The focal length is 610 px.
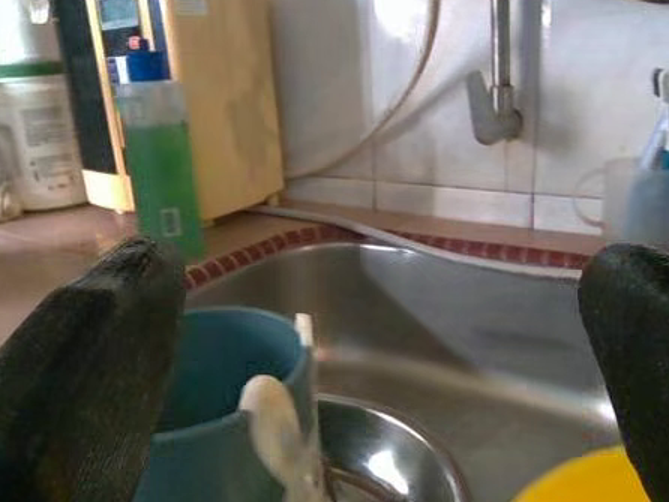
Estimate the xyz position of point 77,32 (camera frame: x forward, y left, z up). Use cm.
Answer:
(68.6, 29.5, 25.2)

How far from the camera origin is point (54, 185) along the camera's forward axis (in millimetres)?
823

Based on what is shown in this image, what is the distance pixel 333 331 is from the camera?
2.210ft

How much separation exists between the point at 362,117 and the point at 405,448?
1.658 ft

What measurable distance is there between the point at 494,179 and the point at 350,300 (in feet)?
0.665

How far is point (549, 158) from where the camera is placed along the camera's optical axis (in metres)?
0.596

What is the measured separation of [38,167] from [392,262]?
1.666 ft

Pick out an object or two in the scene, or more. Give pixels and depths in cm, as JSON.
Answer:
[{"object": "white stick", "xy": [285, 469], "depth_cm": 18.1}, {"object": "mug", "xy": [195, 483], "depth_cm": 16.5}]

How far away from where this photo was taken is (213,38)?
2.059 ft

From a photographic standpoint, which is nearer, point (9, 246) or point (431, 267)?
point (431, 267)

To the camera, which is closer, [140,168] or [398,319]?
[140,168]

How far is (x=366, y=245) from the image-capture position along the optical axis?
0.648 meters

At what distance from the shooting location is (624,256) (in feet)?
0.296

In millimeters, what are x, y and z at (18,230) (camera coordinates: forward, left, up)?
(753, 393, 27)

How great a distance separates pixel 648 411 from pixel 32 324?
0.259 feet

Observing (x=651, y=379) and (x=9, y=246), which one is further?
(x=9, y=246)

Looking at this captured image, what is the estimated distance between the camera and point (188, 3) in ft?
1.954

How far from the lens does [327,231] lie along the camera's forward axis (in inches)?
26.64
